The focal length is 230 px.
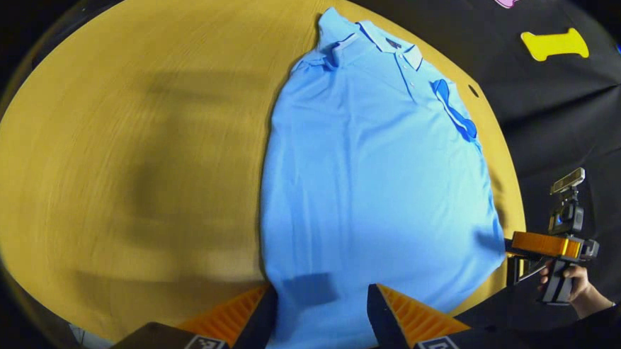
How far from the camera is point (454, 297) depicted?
20.6cm

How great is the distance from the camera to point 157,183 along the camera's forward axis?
0.13 m

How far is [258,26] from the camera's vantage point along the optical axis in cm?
23.9

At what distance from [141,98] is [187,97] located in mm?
44

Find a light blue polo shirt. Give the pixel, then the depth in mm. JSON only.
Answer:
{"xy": [368, 178], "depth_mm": 210}

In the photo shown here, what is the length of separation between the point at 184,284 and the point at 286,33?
1.095 feet

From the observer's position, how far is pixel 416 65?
38.1 cm

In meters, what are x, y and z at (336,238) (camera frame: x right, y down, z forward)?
(0.021, 0.059, 0.174)

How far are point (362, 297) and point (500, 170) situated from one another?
524mm

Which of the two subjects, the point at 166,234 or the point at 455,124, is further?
the point at 455,124

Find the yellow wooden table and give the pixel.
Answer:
(120, 164)

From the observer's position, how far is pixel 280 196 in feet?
0.55

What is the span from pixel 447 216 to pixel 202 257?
272mm

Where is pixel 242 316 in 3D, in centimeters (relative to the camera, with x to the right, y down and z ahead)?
(-3.8, 8.3, 9.3)

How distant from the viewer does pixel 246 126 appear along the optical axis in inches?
7.05

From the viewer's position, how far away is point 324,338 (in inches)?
5.28

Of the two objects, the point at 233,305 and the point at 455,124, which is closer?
the point at 233,305

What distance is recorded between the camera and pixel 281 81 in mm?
214

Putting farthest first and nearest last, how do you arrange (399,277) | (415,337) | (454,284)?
(454,284) → (399,277) → (415,337)
